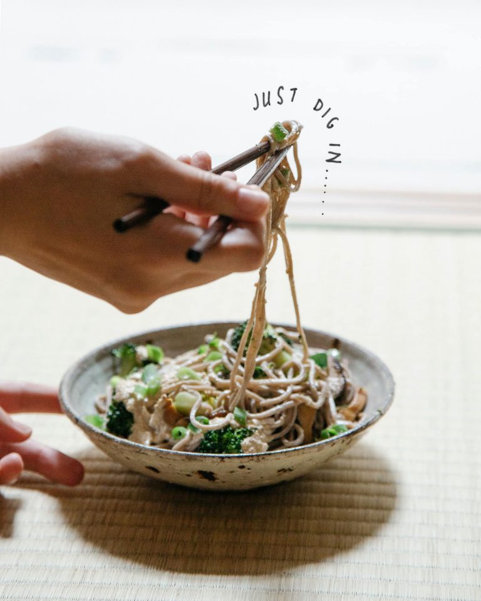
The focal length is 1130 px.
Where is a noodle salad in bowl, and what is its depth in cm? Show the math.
Location: (232, 384)
Endpoints: (99, 446), (342, 339)
Apparent span = sqrt((342 - 99)^2 + (446 - 339)^2) = 266 px
Real span ≈ 17.5 cm
Distance = focal length * real span / apparent span = 1130 * 17.5 / 266 = 74.3 cm
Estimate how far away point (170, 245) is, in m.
0.590
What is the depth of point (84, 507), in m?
0.727
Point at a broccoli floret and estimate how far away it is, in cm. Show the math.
Location: (224, 440)
Endpoints: (197, 447), (253, 433)
Apparent span = sqrt((253 - 197)^2 + (447 - 433)^2) = 58 px
Real span ≈ 3.5 cm
Distance = focal length * real span / apparent span = 1130 * 3.5 / 58 = 68.2 cm
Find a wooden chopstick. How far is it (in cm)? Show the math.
Location: (162, 204)
Endpoints: (113, 228), (270, 144)
Apparent span = sqrt((270 - 113)^2 + (228 - 144)^2) = 178 px
Real span ≈ 9.3 cm
Distance = focal length * real span / apparent span = 1130 * 9.3 / 178 = 59.0 cm
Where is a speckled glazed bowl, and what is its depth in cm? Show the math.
Location: (210, 464)
Endpoints: (65, 412), (376, 419)
Apparent span = sqrt((376 - 65)^2 + (419 - 412)^2) = 311 px
Real span ≈ 19.2 cm
Distance = focal length * real span / apparent span = 1130 * 19.2 / 311 = 69.8 cm
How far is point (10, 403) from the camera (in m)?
0.792
